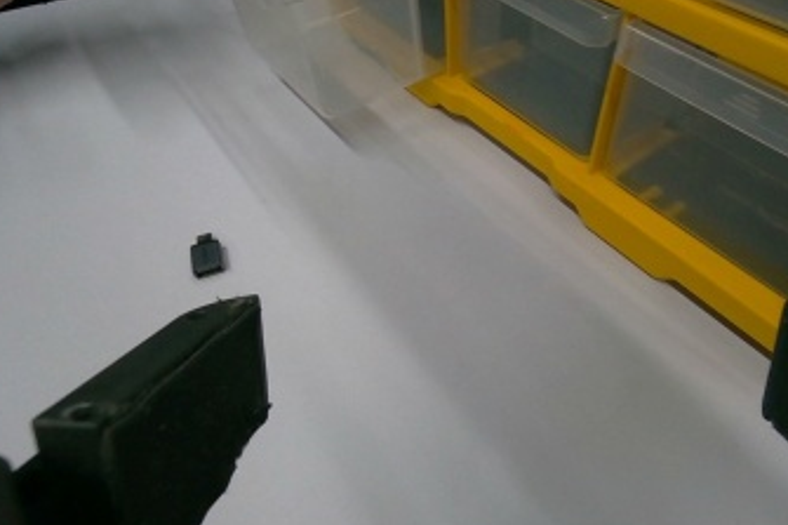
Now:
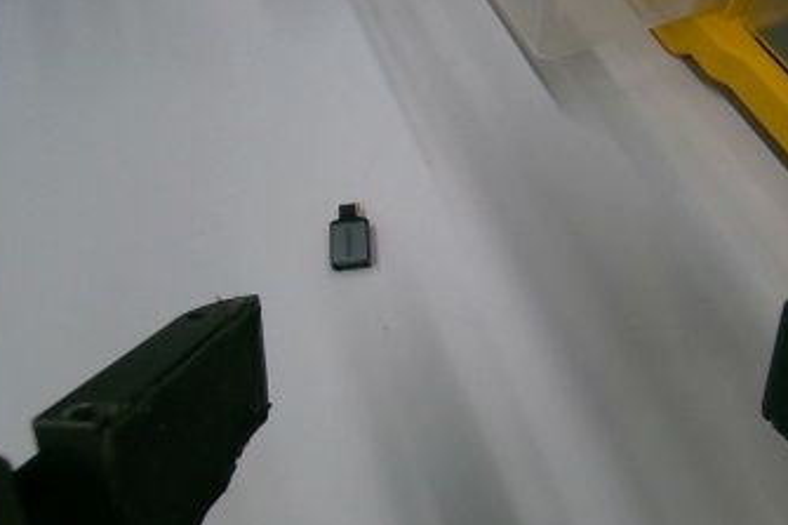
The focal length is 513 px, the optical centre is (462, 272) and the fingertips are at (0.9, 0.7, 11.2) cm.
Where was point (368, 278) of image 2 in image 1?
[222, 281]
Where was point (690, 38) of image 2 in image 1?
[434, 92]
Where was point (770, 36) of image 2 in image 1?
[480, 82]
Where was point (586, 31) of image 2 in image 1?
[360, 94]
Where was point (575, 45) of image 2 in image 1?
[353, 105]
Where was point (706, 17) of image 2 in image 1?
[438, 78]
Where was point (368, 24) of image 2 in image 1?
[209, 124]
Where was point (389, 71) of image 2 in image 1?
[228, 150]
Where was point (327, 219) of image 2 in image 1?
[188, 244]
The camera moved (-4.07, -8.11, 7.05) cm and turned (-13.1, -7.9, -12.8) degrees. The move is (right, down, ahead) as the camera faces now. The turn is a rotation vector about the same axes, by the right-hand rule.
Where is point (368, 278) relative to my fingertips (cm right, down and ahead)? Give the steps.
Same point in image 1: (222, 281)
Lens distortion: small
Without the rotation = (222, 281) rotated by (13.1, 7.9, 12.8) degrees = (314, 120)
Parallax in y = 120 - 278 = -158 px
Pixels from centre = 120 - 272 = -152 px
Depth = (focal length · move down - pixels from centre · move ahead) / parallax = (513 · (-8.11) - (-152) · 7.05) / (-158) = (-4160.43 - (-1071.6)) / (-158) = -3088.83 / (-158) = 19.5 cm
Right of the camera = (x - centre x) · depth / focal length = (368 - 462) · 19.5 / 513 = -3.6 cm
Down from the camera = (y - centre y) · depth / focal length = (278 - 272) · 19.5 / 513 = 0.2 cm
Offset = (right, down, depth) - fingertips = (-3.6, 0.2, 19.5) - (0.9, 0.7, 11.2) = (-4.5, -0.5, 8.3) cm
Between the fingers? no
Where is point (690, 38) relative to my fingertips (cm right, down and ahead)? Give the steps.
Same point in image 1: (434, 92)
Lens distortion: small
Without the rotation = (434, 92) rotated by (13.1, 7.9, 12.8) degrees = (566, -49)
Parallax in x = 566 - 690 = -124 px
Pixels from centre = 566 - 462 = 104 px
Depth = (focal length · move right - pixels from centre · move ahead) / parallax = (513 · (-4.07) - 104 · 7.05) / (-124) = (-2087.91 - 733.2) / (-124) = -2821.11 / (-124) = 22.8 cm
Right of the camera = (x - centre x) · depth / focal length = (690 - 462) · 22.8 / 513 = 10.1 cm
Down from the camera = (y - centre y) · depth / focal length = (38 - 272) · 22.8 / 513 = -10.4 cm
Offset = (right, down, depth) - fingertips = (10.1, -10.4, 22.8) - (0.9, 0.7, 11.2) = (9.2, -11.1, 11.6) cm
Between the fingers? no
